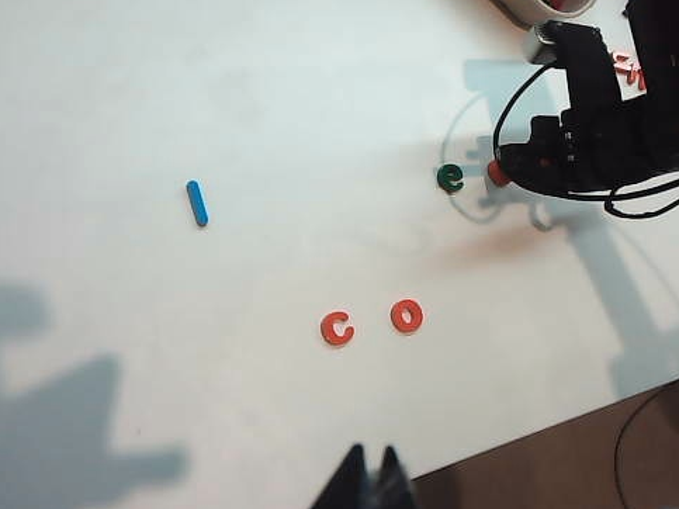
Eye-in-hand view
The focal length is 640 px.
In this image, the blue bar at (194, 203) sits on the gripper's left.
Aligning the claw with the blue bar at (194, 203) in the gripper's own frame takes 157 millimetres left and 125 millimetres down.
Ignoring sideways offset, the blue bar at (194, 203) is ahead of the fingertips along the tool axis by 319 millimetres.
